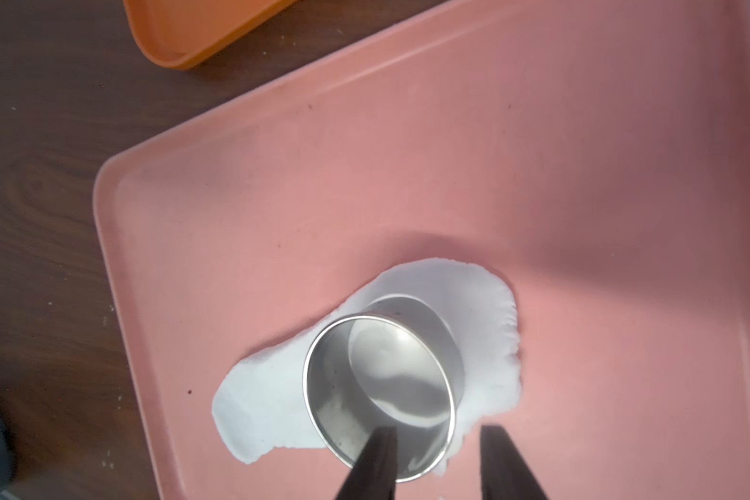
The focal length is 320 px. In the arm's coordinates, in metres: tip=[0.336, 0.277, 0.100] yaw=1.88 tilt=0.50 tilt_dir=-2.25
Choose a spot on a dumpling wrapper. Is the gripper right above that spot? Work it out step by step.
Dumpling wrapper: at (487, 331)
Spot straight below the gripper: (459, 355)
Error right in the image: about 0.014 m
Error up in the image: about 0.012 m
Image right, in the arm's axes = (cos(yaw), sin(yaw)) = (cos(1.88), sin(1.88)) = (-0.304, 0.953)
Image up, in the arm's axes = (-sin(yaw), cos(yaw)) = (-0.953, -0.304)
Move = error right * image right + error up * image up = 0.014 * (-0.304, 0.953) + 0.012 * (-0.953, -0.304) = (-0.016, 0.010) m
New position = tip + move = (0.336, 0.277) + (-0.016, 0.010) = (0.320, 0.287) m
Distance to move = sqrt((-0.016)^2 + 0.010^2) = 0.019 m
Lined up (within 0.02 m)? 0.019 < 0.02, so yes
